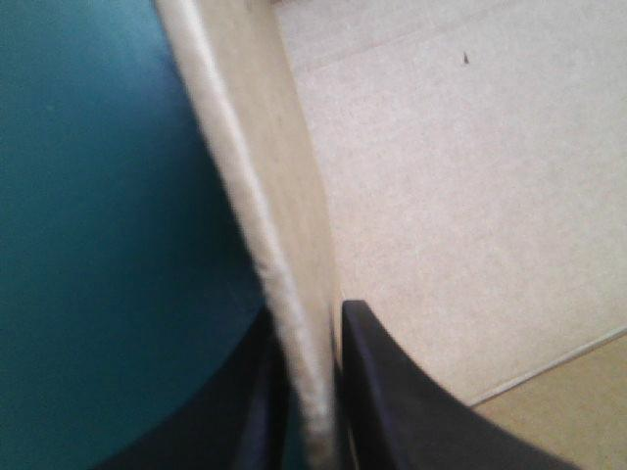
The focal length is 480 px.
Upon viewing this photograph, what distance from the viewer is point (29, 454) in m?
0.171

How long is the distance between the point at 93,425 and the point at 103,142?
10.1 cm

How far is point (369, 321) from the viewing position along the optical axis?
10.3 centimetres

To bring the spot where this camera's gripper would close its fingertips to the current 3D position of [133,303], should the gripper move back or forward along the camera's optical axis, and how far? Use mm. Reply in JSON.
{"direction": "forward", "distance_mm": 45}

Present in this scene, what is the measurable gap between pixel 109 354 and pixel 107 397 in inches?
0.64

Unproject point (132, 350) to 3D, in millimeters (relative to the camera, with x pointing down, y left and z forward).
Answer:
(48, 61, 169)

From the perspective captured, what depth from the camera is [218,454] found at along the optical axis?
0.061 meters

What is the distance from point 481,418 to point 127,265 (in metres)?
0.126

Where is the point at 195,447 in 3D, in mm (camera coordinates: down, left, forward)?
(31, 15, 63)

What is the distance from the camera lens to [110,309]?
16.5 cm

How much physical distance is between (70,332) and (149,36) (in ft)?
0.329

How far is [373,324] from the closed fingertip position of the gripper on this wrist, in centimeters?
2.3

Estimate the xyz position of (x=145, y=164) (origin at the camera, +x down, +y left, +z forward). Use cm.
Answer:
(-1.5, 5.2, 15.5)

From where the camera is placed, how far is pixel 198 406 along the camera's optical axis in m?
0.075

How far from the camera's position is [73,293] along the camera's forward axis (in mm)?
161

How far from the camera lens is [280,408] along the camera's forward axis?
0.097m

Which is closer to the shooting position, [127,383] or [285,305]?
[285,305]

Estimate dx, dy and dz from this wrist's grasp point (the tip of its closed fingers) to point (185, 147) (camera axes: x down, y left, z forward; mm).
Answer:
(-52, 42, 36)

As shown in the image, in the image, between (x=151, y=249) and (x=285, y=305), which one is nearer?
(x=285, y=305)

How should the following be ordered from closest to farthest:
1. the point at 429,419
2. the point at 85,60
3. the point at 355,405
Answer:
the point at 429,419 < the point at 355,405 < the point at 85,60

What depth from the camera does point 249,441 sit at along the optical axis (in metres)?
0.065

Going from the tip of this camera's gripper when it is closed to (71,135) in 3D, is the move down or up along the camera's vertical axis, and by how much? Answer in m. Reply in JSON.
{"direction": "up", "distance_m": 0.055}

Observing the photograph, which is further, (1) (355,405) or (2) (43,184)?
(2) (43,184)

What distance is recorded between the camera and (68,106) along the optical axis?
0.485 feet

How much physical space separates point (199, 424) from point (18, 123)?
0.119 metres

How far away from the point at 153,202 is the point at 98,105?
3.4 centimetres

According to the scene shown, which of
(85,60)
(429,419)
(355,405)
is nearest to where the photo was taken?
(429,419)
